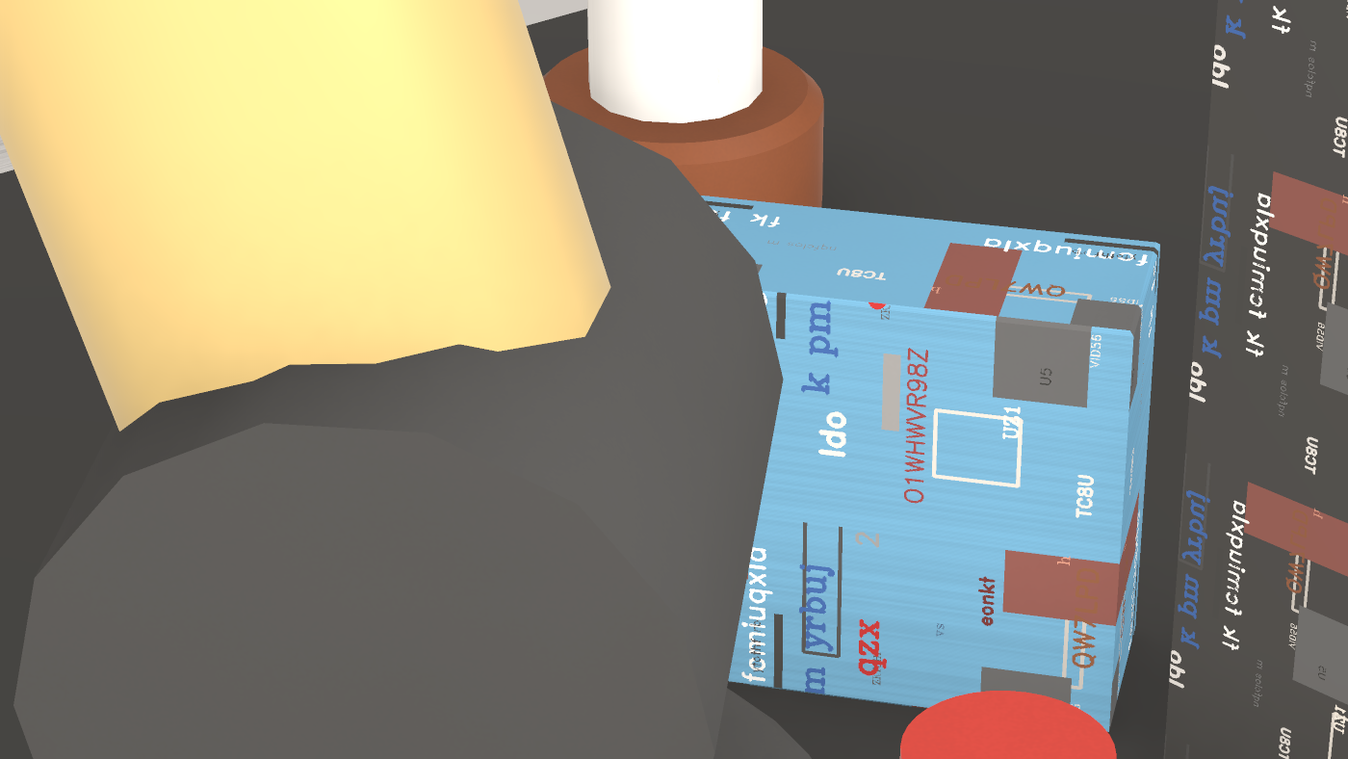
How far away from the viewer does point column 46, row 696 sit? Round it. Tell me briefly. Roughly 54cm.
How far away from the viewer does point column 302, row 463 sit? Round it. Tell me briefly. Roughly 52cm.
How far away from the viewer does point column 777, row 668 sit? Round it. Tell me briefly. Roughly 72cm.
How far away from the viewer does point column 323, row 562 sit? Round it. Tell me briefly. Roughly 53cm.
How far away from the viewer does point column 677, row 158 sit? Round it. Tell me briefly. Roughly 86cm.
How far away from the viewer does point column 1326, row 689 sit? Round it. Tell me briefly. Roughly 65cm.
